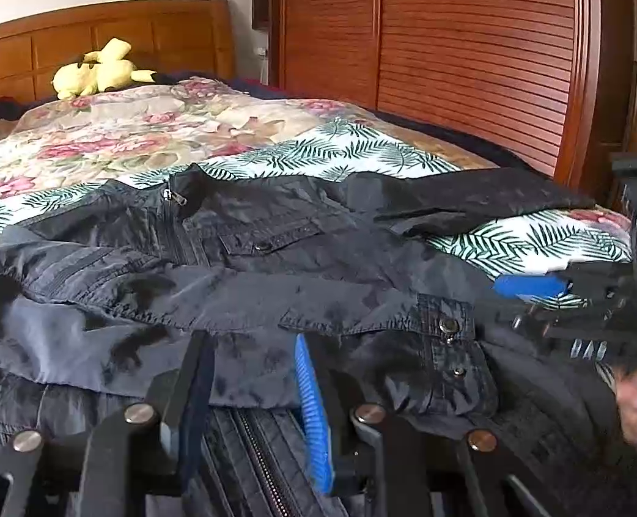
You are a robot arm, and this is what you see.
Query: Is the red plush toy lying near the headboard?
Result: The plush toy near the headboard is yellow, not red.
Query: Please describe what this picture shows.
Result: The picture shows a black jacket spread out on a bed with floral and leaf-patterned covers, with black and blue gripper jaws in the foreground and a yellow plush toy and wooden furniture in the background.
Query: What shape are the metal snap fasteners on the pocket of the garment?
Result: The metal snap fasteners are round.
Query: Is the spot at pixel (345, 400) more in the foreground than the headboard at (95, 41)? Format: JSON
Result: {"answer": true}
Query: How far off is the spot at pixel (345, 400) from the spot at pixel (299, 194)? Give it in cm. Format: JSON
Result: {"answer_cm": 44.7}
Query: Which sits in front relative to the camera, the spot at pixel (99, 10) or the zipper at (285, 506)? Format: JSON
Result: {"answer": "zipper at (285, 506)"}
